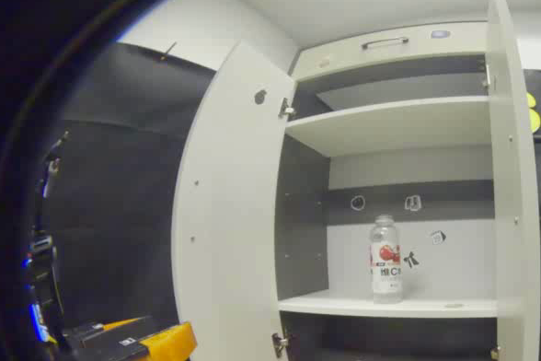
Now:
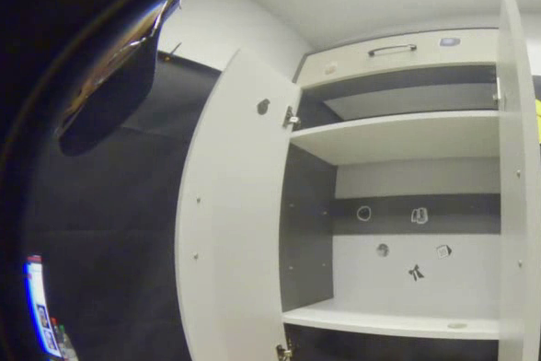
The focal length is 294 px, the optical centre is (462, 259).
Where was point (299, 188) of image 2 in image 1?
[294, 178]
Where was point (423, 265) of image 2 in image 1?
[418, 252]
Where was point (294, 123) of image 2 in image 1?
[290, 114]
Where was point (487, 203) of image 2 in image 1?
[480, 189]
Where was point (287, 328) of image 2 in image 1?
[283, 316]
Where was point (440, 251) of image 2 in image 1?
[434, 237]
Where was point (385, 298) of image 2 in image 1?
[381, 287]
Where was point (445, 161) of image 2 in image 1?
[437, 150]
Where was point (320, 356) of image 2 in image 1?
[317, 348]
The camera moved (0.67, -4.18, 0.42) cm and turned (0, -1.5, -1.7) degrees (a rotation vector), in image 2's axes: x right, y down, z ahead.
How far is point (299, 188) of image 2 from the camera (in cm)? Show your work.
Same point in image 1: (294, 178)
Lens distortion: too large to triangulate
Depth ≈ 59.4 cm
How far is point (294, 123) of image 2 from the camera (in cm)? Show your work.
Same point in image 1: (290, 114)
Lens distortion: too large to triangulate
Depth ≈ 50.9 cm
